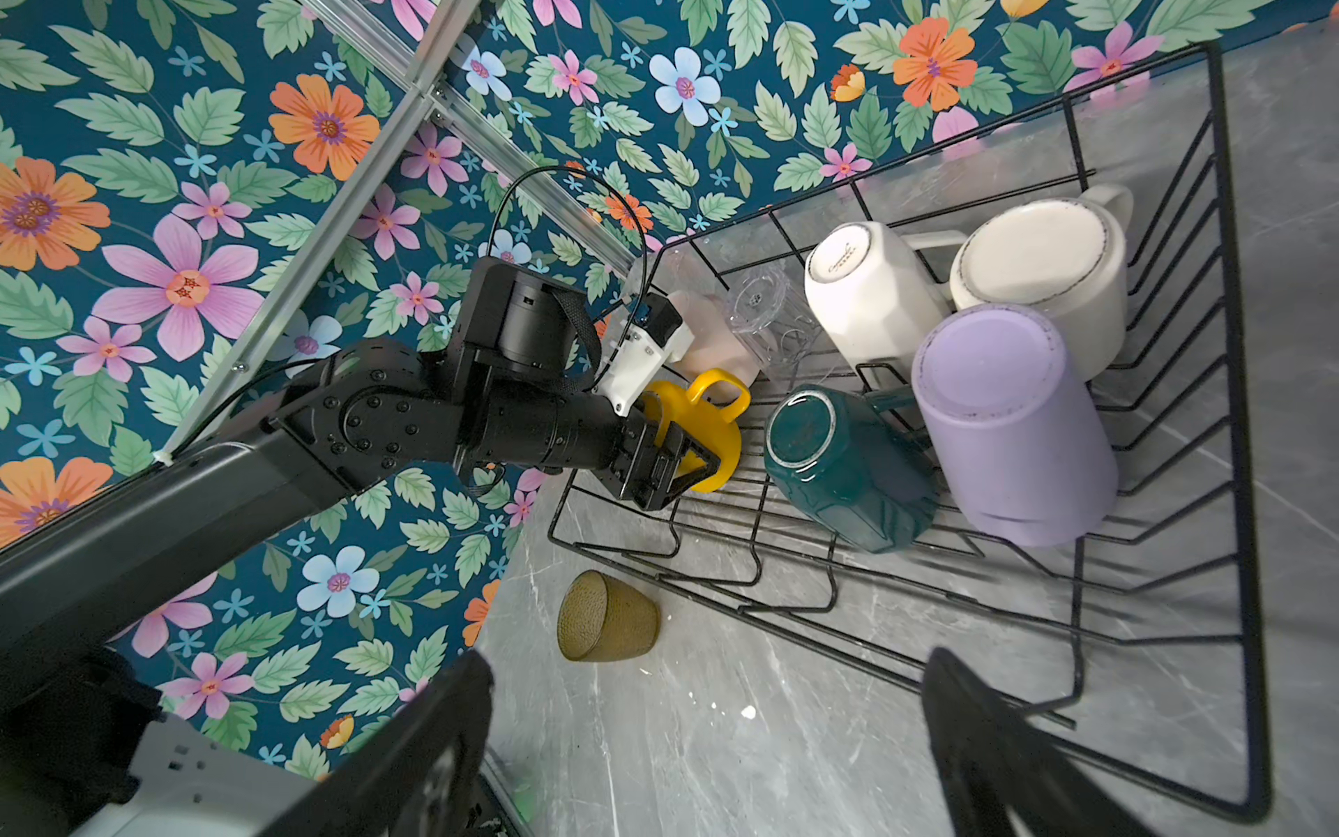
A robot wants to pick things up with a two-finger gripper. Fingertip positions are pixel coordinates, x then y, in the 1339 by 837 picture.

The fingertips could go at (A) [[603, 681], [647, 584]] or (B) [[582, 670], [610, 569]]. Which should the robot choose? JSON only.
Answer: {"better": "B", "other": "slips"}

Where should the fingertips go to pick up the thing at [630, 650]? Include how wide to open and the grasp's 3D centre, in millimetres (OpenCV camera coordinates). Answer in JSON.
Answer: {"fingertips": [[592, 675], [619, 570]], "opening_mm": 90, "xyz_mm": [-81, 192, 453]}

